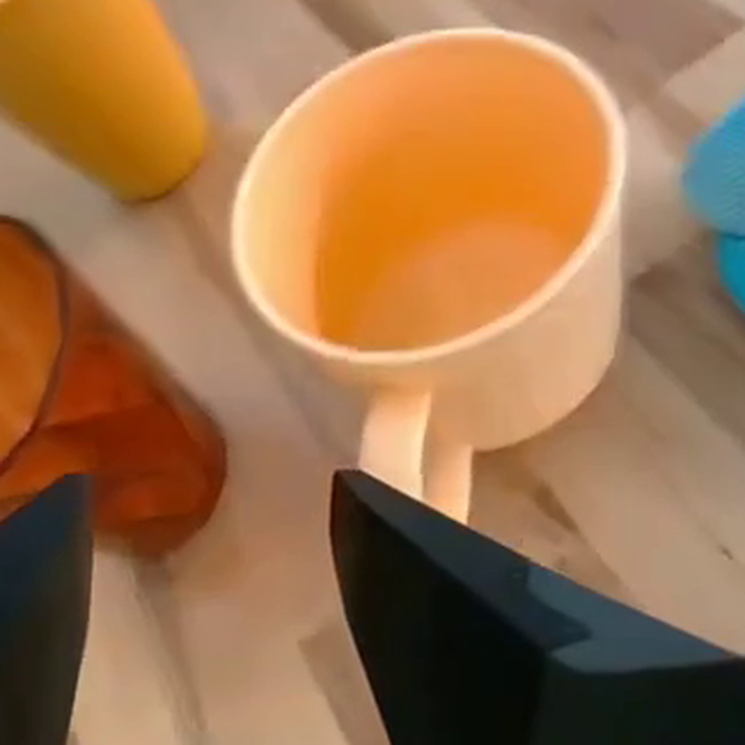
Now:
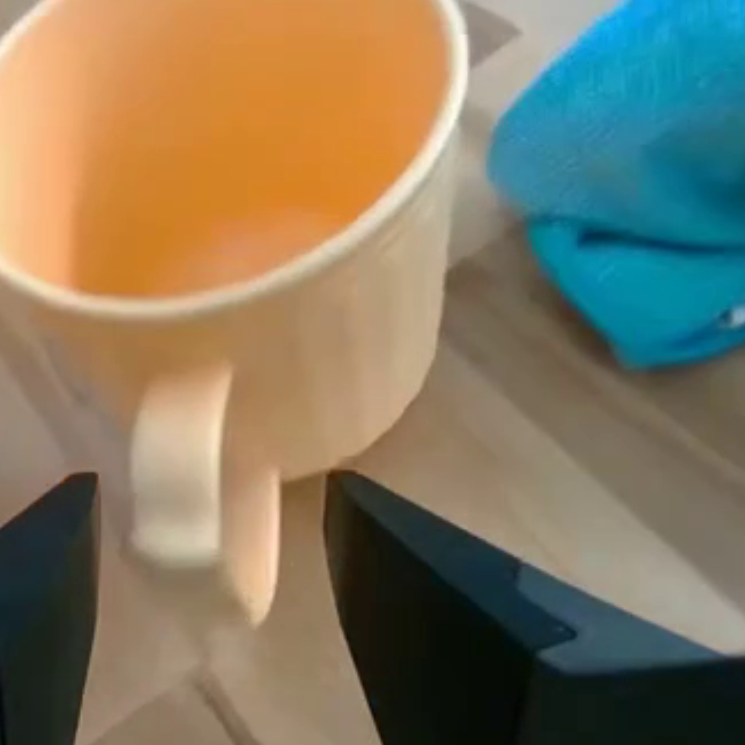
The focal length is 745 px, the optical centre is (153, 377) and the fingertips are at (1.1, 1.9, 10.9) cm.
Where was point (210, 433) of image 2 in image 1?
[416, 435]
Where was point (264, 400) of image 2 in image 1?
[458, 405]
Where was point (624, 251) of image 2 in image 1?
out of view
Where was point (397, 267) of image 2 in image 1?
[563, 322]
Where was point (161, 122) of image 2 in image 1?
[384, 176]
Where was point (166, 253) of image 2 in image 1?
[385, 268]
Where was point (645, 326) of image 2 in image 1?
out of view
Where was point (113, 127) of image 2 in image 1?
[346, 184]
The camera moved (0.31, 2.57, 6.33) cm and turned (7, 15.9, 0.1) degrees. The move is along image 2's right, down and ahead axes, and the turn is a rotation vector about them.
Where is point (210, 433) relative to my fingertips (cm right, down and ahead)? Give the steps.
Match in image 1: (416, 435)
Lens distortion: small
Without the rotation = (416, 435) rotated by (-7, -15.9, -0.1) degrees = (201, 522)
Disparity in y = 522 - 433 = 89 px
Pixels from centre = 522 - 377 = 145 px
Depth = (focal length * move down - pixels from centre * move ahead) / disparity = (745 * 2.57 - 145 * 6.33) / 89 = (1914.65 - 917.85) / 89 = 996.8 / 89 = 11.2 cm
Right of the camera = (x - centre x) * depth / focal length = (210 - 153) * 11.2 / 745 = 0.9 cm
Down from the camera = (y - centre y) * depth / focal length = (433 - 377) * 11.2 / 745 = 0.8 cm
Offset = (right, down, depth) - fingertips = (0.9, 0.8, 11.2) - (1.1, 1.9, 10.9) = (-0.2, -1.1, 0.3) cm
Between the fingers? maybe
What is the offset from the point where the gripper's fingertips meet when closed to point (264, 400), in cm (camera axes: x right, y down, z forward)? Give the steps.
Match in image 1: (458, 405)
Lens distortion: small
Without the rotation = (458, 405) rotated by (-7, -15.9, -0.1) degrees = (238, 492)
Disparity in y = 492 - 400 = 92 px
Pixels from centre = 492 - 377 = 115 px
Depth = (focal length * move down - pixels from centre * move ahead) / disparity = (745 * 2.57 - 115 * 6.33) / 92 = (1914.65 - 727.95) / 92 = 1186.7 / 92 = 12.9 cm
Right of the camera = (x - centre x) * depth / focal length = (264 - 153) * 12.9 / 745 = 1.9 cm
Down from the camera = (y - centre y) * depth / focal length = (400 - 377) * 12.9 / 745 = 0.4 cm
Offset = (right, down, depth) - fingertips = (1.9, 0.4, 12.9) - (1.1, 1.9, 10.9) = (0.8, -1.5, 2.0) cm
Between the fingers? no
